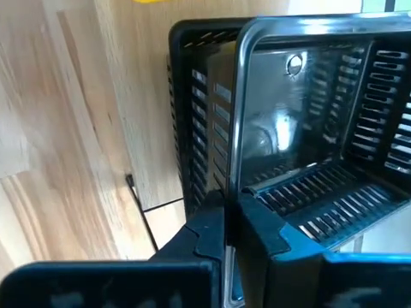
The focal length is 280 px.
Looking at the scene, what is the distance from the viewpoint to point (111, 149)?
0.220 meters

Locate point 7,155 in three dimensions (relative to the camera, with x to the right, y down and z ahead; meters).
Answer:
(-0.138, 0.001, 0.188)

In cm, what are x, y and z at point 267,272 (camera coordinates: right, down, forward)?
(1.4, 2.6, 6.2)

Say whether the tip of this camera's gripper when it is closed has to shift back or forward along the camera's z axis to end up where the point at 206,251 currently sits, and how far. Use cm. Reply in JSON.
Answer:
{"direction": "back", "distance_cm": 4.8}

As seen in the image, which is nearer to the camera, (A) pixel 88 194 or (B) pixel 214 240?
(B) pixel 214 240

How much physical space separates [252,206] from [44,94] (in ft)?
0.554

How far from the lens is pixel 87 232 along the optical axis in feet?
0.770

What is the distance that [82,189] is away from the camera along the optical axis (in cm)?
22.0

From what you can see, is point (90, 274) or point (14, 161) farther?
point (14, 161)

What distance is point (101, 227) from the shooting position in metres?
0.239

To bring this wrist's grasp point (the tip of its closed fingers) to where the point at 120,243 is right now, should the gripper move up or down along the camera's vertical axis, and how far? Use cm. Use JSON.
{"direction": "down", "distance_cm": 6.4}

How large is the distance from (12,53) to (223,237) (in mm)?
183

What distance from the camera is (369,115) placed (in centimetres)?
19.5

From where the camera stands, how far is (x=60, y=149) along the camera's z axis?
0.203 m

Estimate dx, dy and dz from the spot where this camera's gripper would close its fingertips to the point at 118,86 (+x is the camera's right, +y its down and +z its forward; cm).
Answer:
(-5.9, -5.9, 5.3)

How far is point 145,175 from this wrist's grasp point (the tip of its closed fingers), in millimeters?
93

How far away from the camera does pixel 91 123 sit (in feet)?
0.677

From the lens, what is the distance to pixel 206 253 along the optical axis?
2.37 inches

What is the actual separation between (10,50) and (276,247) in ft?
0.641

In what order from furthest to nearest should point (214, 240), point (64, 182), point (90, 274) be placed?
point (64, 182) > point (214, 240) > point (90, 274)

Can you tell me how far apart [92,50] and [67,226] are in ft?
0.460

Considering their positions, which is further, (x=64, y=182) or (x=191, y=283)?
(x=64, y=182)

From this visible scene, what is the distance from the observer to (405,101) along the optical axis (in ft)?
0.584

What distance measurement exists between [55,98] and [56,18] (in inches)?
2.05

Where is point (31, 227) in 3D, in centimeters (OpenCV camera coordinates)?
(-13.6, 5.7, 21.2)

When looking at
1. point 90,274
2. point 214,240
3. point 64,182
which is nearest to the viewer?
point 90,274

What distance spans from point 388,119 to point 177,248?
18.5cm
